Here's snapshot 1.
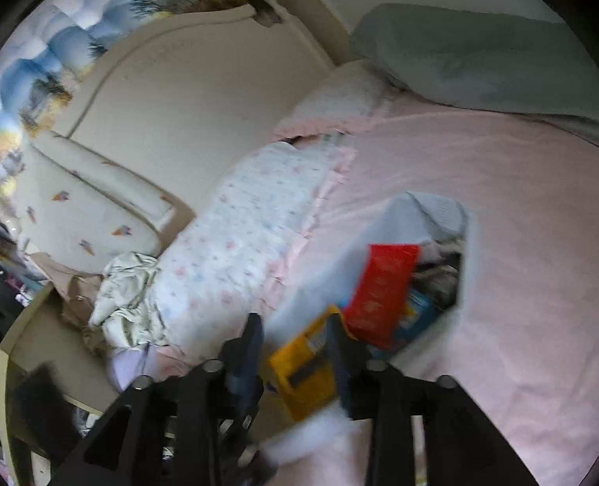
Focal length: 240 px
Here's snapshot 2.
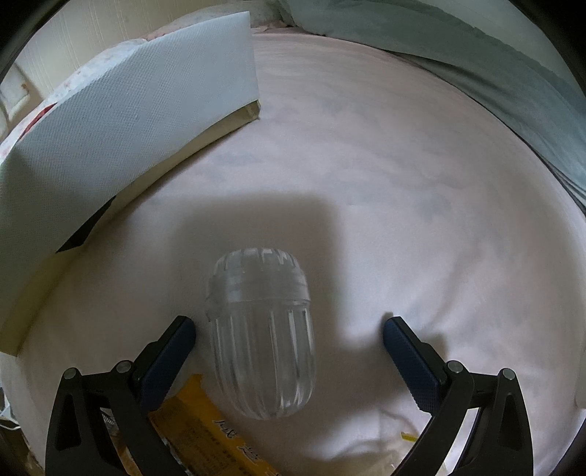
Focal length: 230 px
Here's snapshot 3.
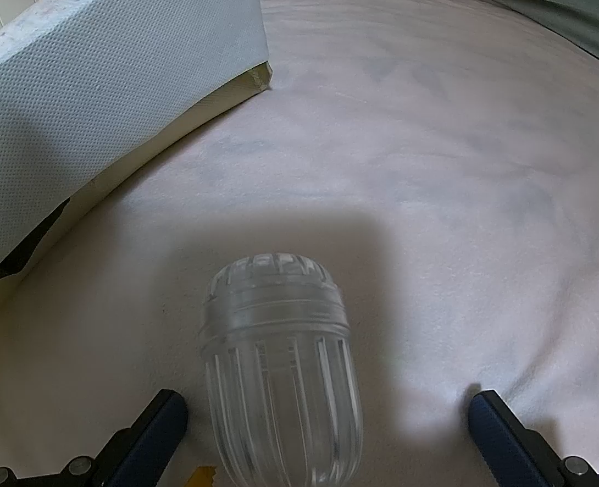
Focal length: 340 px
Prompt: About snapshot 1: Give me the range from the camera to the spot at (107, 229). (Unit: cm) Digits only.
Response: 44.6

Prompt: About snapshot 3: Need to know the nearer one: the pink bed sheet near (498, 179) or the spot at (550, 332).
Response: spot at (550, 332)

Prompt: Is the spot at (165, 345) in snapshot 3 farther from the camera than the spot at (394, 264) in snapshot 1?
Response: No

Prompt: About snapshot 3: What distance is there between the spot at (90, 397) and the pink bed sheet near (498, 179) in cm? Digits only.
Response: 20.6

